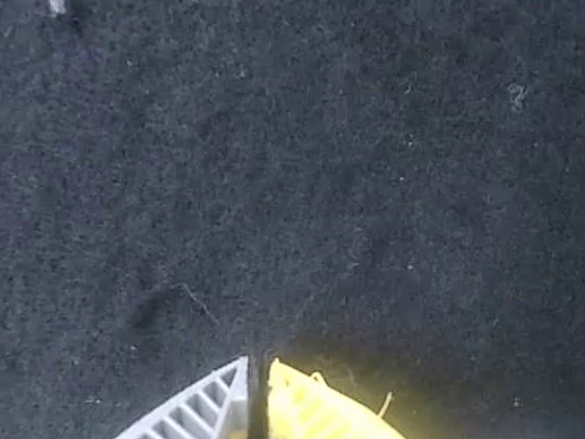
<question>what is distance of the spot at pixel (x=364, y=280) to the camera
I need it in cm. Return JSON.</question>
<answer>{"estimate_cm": 13.4}</answer>
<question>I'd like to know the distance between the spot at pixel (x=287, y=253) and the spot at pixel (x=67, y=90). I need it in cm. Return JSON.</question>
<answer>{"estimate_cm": 5.6}</answer>
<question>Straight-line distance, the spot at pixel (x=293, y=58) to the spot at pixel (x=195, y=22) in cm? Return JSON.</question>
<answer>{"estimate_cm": 2.2}</answer>
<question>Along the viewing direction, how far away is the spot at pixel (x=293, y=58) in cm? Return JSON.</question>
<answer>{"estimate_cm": 14.2}</answer>
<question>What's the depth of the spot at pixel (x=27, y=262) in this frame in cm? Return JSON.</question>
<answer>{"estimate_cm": 13.7}</answer>
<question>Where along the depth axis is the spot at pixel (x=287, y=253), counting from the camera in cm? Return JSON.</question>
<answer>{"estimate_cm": 13.5}</answer>
